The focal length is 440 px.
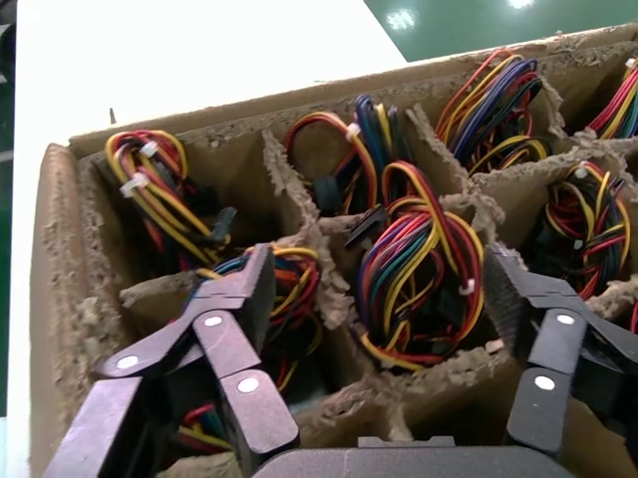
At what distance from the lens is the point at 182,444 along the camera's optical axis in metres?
0.167

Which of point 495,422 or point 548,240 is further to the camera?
point 548,240

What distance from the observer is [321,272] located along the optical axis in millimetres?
195

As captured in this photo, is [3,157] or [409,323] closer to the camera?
[409,323]

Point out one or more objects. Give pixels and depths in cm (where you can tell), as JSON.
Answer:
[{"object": "wire-bundled power supply", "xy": [418, 269]}, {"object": "white tabletop", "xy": [192, 50], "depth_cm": 69.4}]

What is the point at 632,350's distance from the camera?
0.308 feet

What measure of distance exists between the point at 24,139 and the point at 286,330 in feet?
1.844

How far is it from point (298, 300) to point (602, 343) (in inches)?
4.87

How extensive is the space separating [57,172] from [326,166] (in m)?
0.150

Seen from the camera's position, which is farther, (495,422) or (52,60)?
(52,60)

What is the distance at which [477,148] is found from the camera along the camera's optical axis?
267 mm

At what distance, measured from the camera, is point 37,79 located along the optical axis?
0.664 meters

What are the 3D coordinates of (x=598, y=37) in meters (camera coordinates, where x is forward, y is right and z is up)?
(0.286, 0.193, 0.139)

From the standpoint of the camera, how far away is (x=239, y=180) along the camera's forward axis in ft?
0.869

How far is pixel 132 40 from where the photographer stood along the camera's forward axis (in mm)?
711

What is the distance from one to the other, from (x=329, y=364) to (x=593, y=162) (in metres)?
0.192

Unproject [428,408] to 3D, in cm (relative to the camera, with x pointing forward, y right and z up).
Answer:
(18.1, 4.6, -7.2)

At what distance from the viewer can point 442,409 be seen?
192 mm
